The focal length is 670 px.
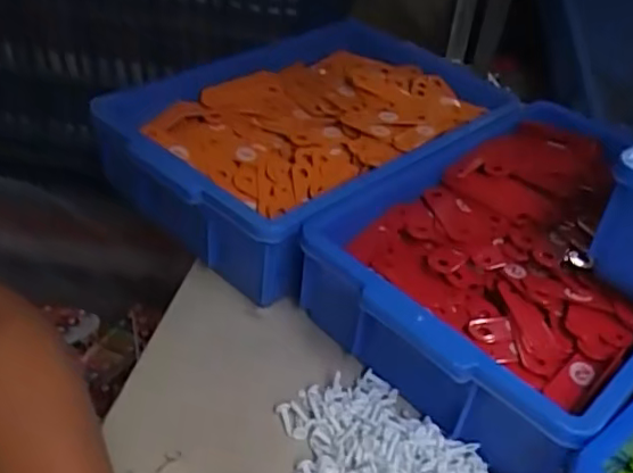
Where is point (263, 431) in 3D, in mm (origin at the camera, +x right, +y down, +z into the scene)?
(-37, 138, 470)

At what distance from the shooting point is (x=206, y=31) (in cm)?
93.5

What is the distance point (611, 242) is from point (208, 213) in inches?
11.51

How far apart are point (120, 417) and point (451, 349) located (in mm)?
231

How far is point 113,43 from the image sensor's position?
1.020 metres

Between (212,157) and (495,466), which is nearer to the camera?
(495,466)

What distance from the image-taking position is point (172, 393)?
1.601ft

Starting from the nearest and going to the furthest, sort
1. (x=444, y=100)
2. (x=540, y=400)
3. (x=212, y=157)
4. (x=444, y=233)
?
(x=540, y=400), (x=444, y=233), (x=212, y=157), (x=444, y=100)

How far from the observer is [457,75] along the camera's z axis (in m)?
0.684

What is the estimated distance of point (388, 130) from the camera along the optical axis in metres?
0.620

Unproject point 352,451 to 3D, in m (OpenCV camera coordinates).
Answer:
(0.024, 0.146, 0.450)

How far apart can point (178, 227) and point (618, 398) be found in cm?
36.1

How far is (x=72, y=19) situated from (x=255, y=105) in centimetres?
53.8

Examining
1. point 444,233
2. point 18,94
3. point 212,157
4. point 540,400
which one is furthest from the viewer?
point 18,94

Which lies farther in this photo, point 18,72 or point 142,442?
point 18,72

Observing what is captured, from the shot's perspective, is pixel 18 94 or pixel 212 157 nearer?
pixel 212 157

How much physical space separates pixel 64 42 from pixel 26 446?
0.872 meters

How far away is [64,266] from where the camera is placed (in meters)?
1.114

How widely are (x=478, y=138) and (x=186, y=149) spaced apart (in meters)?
0.268

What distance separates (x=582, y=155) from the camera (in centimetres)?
61.1

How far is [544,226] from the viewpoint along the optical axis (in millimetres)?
540

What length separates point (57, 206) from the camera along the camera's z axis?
1076mm

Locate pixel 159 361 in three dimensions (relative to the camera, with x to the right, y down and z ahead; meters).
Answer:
(-0.119, 0.095, 0.505)
